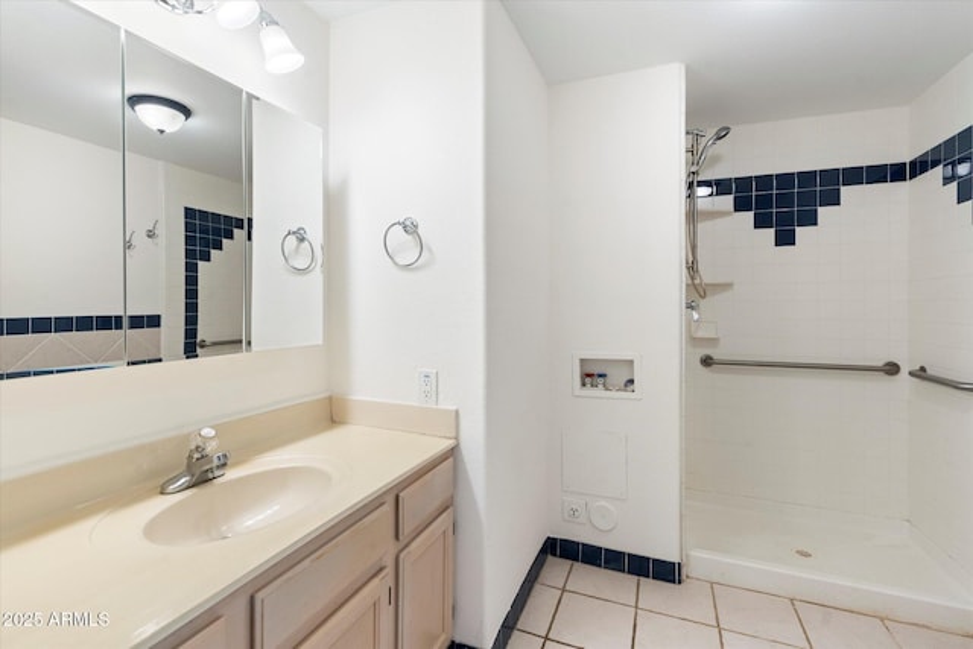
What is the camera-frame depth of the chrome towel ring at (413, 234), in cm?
154.7
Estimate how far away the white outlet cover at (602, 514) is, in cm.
213.3
